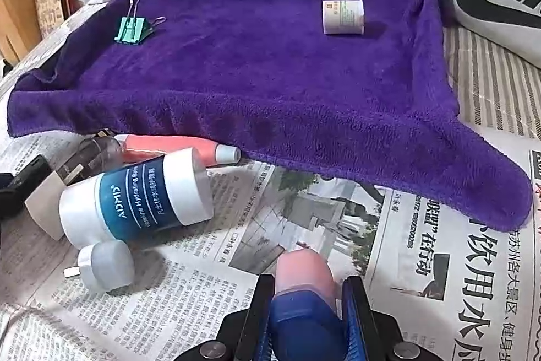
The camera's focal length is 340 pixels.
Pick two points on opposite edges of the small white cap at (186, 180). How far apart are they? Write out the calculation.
Physical size ≈ 3.4 cm
Endpoints: (178, 150), (197, 222)
Apparent size = √((197 - 178)² + (222 - 150)²) = 74 px
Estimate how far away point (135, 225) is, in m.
0.140
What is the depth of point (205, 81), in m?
0.224
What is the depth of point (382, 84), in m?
0.210
